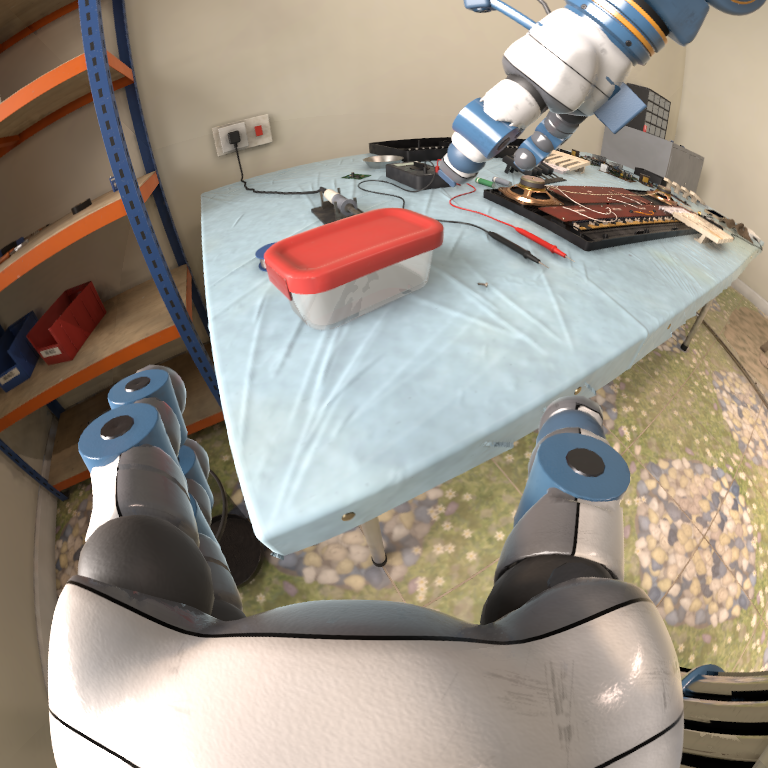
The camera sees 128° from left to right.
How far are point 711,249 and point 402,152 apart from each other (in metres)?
0.850

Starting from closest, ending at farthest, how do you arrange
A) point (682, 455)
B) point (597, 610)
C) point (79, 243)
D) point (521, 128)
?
point (597, 610), point (521, 128), point (79, 243), point (682, 455)

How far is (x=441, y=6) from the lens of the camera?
0.689 m

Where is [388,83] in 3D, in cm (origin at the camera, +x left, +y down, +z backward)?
(-1.6, -104.7, -87.9)

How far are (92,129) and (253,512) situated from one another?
1187 millimetres

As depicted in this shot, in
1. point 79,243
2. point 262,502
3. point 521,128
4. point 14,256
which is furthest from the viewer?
point 79,243

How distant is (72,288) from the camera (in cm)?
75.9

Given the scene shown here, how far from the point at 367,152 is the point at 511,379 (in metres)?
1.154

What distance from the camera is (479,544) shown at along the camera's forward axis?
0.794 m

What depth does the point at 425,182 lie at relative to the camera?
1.980 ft

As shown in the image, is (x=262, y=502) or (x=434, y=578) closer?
(x=262, y=502)

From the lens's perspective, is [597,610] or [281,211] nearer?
[597,610]

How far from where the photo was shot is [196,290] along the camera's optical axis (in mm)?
1086

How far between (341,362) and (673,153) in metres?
2.146

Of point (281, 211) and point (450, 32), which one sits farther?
point (450, 32)

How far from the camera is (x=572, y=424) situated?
93mm

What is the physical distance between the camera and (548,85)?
0.366 ft

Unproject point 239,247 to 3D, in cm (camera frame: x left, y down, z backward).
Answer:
(22.4, -21.1, -47.3)

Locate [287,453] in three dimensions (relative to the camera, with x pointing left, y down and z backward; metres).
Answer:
(0.066, 0.047, -0.225)

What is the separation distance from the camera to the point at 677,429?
95.7 centimetres

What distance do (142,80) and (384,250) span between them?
1064 mm

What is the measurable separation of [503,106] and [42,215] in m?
1.297

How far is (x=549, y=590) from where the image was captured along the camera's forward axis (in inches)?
1.66
